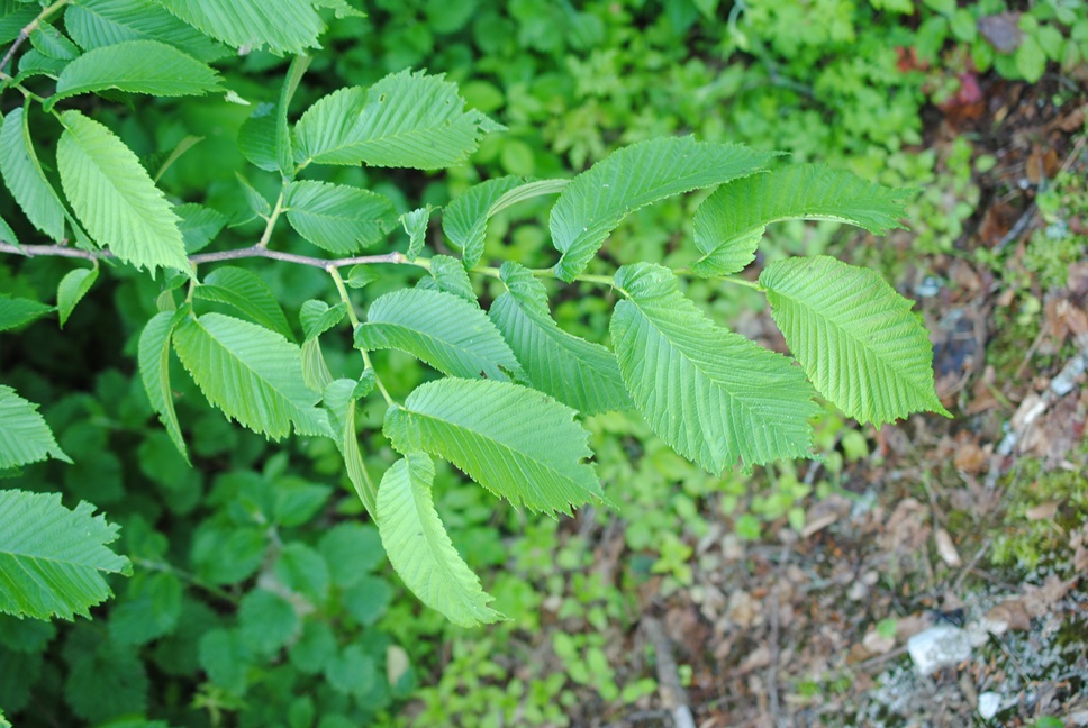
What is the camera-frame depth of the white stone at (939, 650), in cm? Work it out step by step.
Edge pixels: (911, 658), (968, 636)
Physical size across the line of sight: about 3.5 cm
Size in the image = sqrt((968 - 911)^2 + (658 - 636)^2) = 61 px
Focal length: about 1490 px
Distance from the camera = focal length * physical size / size in the image = 1490 * 3.5 / 61 = 85.5 cm
